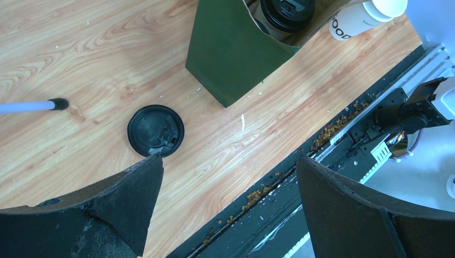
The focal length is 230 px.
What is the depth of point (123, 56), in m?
0.408
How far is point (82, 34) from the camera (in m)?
0.393
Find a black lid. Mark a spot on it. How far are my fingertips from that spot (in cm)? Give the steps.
Where the fingertips would meet: pixel (229, 158), depth ≈ 14.9 cm
Black lid: pixel (156, 130), depth ≈ 39.8 cm
Ahead = object depth - fingertip depth = 39.8 - 14.9 = 24.9 cm
Right of the fingertips ≈ -12.8 cm
Down from the fingertips ≈ -1.9 cm
Straight-line distance = sqrt(ahead^2 + right^2 + down^2) = sqrt(24.9^2 + (-12.8)^2 + (-1.9)^2) = 28.1 cm
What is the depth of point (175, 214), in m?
0.410
